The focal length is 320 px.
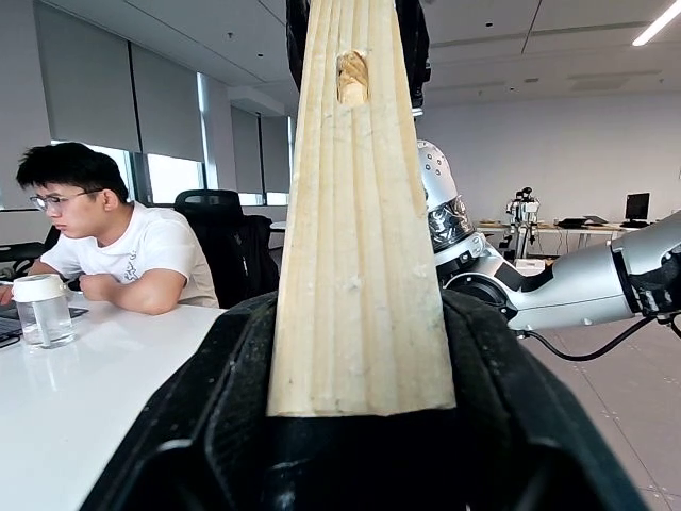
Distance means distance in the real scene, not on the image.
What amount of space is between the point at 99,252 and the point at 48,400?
0.57 metres

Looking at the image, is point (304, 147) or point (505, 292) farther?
point (505, 292)

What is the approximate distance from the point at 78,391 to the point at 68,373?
0.08 m

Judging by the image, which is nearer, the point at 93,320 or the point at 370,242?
the point at 370,242

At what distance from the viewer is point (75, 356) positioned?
0.65m

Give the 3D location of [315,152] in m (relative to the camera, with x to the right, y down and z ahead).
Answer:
(-0.010, -0.036, 0.093)

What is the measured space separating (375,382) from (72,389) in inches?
27.27

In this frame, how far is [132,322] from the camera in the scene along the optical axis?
2.705 ft

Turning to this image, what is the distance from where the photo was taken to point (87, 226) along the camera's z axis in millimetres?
844

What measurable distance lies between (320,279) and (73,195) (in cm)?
100.8

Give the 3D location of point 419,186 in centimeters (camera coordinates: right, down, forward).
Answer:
(1.8, -2.4, 8.7)

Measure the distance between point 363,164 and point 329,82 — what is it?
0.04 m

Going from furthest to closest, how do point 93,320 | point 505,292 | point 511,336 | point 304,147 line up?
1. point 93,320
2. point 505,292
3. point 304,147
4. point 511,336

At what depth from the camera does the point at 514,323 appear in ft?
1.02

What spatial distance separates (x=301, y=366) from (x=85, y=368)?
2.440 ft

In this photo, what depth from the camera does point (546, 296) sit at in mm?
295

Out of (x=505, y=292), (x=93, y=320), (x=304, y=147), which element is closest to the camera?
(x=304, y=147)

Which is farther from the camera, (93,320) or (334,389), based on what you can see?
(93,320)

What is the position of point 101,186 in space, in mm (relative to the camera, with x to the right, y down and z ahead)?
(-647, -232, 838)

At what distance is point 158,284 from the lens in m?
0.88

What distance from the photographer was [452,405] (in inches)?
2.45

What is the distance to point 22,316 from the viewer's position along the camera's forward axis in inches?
25.71

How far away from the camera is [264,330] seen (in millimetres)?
70
